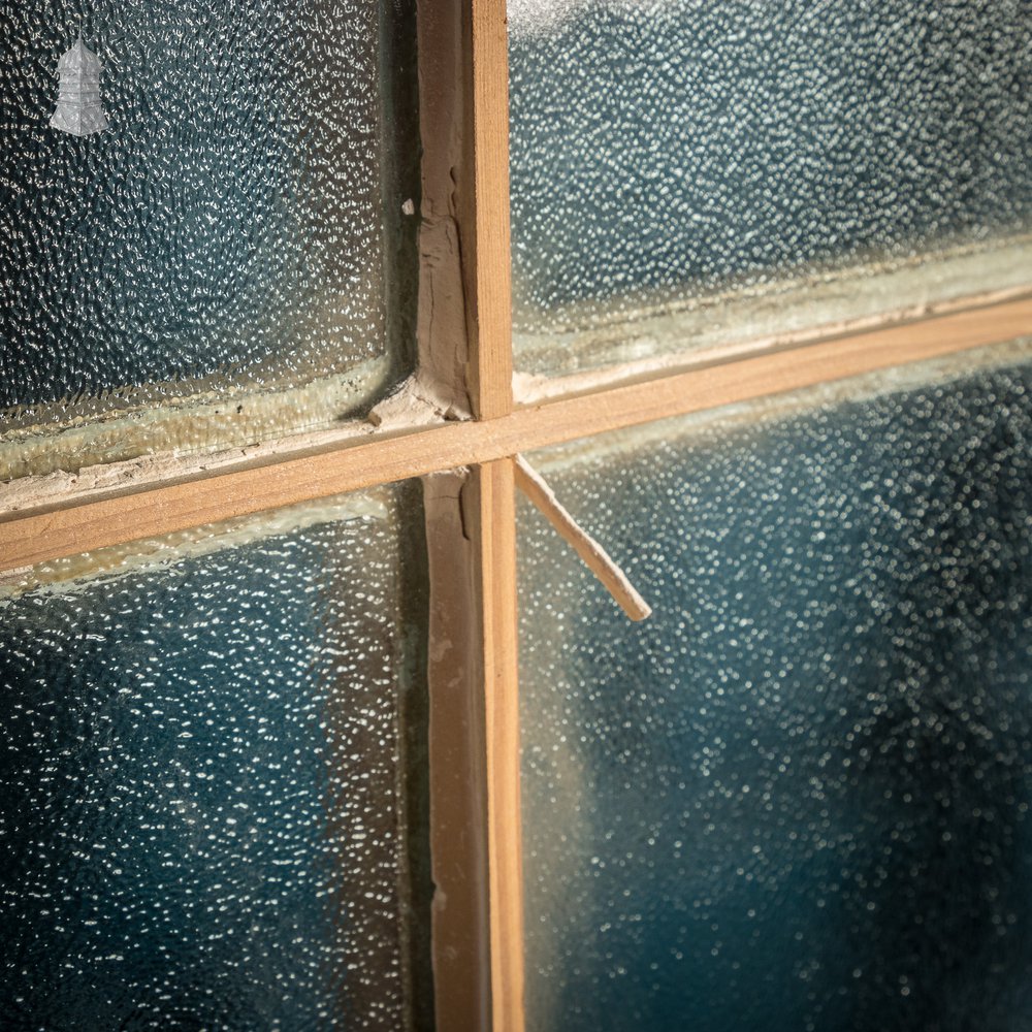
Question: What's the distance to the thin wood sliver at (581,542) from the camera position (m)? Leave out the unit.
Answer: 0.506

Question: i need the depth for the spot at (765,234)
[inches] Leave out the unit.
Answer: 21.6

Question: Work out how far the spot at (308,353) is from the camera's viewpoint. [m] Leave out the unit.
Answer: 0.482

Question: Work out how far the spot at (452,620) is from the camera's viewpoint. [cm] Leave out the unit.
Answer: 50.6

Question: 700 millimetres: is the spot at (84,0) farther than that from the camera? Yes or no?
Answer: No.

